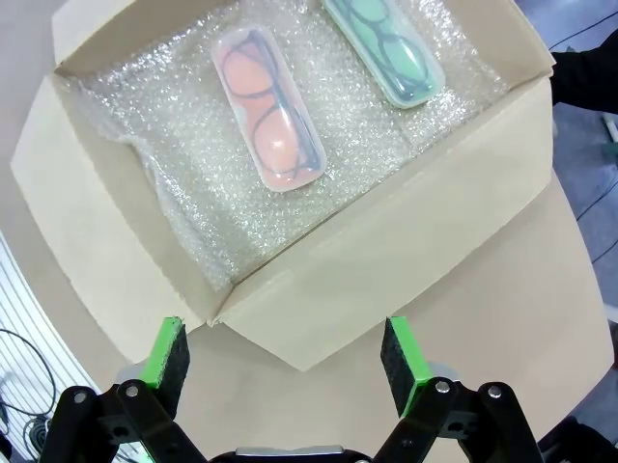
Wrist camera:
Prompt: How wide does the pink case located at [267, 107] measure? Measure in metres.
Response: Best guess: 0.065 metres.

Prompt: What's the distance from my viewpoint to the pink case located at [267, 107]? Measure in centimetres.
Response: Estimated at 31.2 centimetres.

